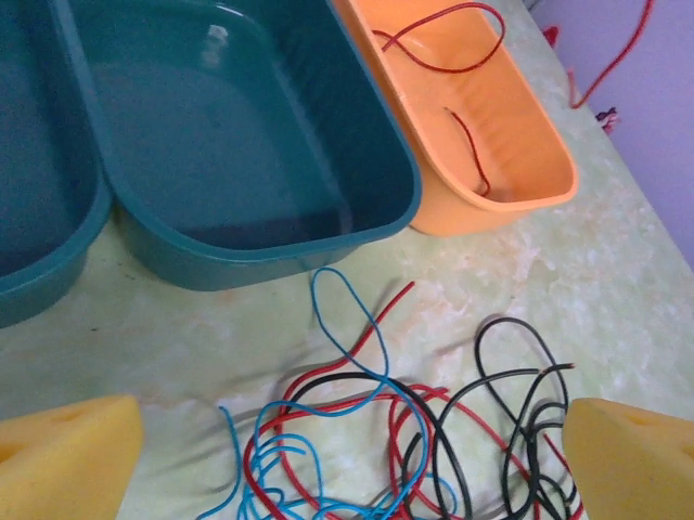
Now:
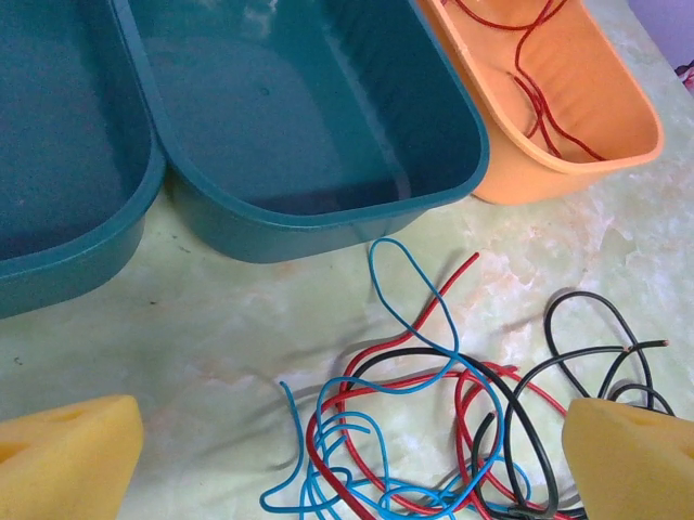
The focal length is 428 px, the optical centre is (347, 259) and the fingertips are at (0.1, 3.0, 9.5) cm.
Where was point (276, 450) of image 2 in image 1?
[214, 473]
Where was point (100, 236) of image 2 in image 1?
[45, 268]
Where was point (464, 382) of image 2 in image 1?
[397, 404]
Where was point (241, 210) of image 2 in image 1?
[184, 245]
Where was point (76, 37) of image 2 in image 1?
[24, 61]
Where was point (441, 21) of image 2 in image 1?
[383, 69]
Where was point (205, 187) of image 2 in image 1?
[148, 222]
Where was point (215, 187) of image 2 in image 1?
[158, 222]
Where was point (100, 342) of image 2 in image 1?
[38, 368]
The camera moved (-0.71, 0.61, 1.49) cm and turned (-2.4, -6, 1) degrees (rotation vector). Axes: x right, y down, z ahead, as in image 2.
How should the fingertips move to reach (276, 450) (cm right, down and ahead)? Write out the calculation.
In image 1: (214, 473)
Lens distortion: small
Without the rotation = (214, 473) rotated by (2.4, 6, -1) degrees = (267, 448)
Shift in x = 267 - 276 = -9 px, too small to triangulate
Depth ≈ 18.7 cm
Right of the camera = (x - centre x) · depth / focal length = (276 - 347) · 18.7 / 428 = -3.1 cm
Down from the camera = (y - centre y) · depth / focal length = (450 - 259) · 18.7 / 428 = 8.3 cm
Offset = (right, down, depth) - fingertips = (-3.1, 8.3, 18.7) - (0.1, 3.0, 9.5) = (-3.2, 5.3, 9.2) cm
Between the fingers? no
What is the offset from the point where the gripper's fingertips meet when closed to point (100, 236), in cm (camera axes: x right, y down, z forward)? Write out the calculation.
In image 1: (45, 268)
Lens distortion: small
Without the rotation = (45, 268) rotated by (2.4, 6, -1) degrees = (108, 255)
Shift in y = 255 - 236 = 19 px
Pixels from centre = 255 - 259 = -4 px
Depth = (focal length · move down - pixels from centre · move ahead) / shift = (428 · 0.61 - (-4) · 1.49) / 19 = (261.08 - (-5.96)) / 19 = 267.04 / 19 = 14.1 cm
Right of the camera = (x - centre x) · depth / focal length = (100 - 347) · 14.1 / 428 = -8.1 cm
Down from the camera = (y - centre y) · depth / focal length = (236 - 259) · 14.1 / 428 = -0.8 cm
Offset = (right, down, depth) - fingertips = (-8.1, -0.8, 14.1) - (0.1, 3.0, 9.5) = (-8.2, -3.8, 4.6) cm
Between the fingers? no
